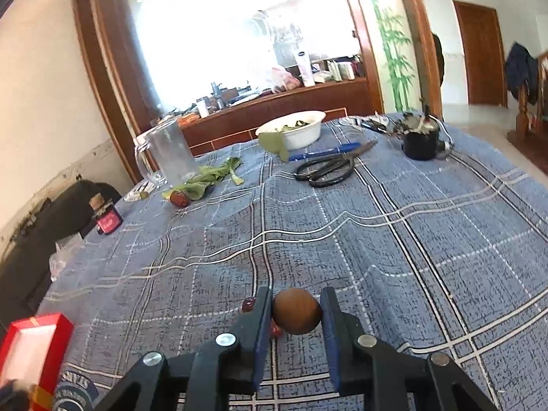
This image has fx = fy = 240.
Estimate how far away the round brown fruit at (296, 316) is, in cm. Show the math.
Actual span ~ 2.3 cm
Edge pixels: (295, 287), (297, 335)
Span in pixels = sqrt((297 - 295)**2 + (335 - 287)**2) = 48 px
Distance = focal length * actual span / span in pixels = 240 * 2.3 / 48 = 11.5 cm
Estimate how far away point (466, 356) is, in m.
0.115
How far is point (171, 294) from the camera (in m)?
0.234
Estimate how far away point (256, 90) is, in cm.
96.7
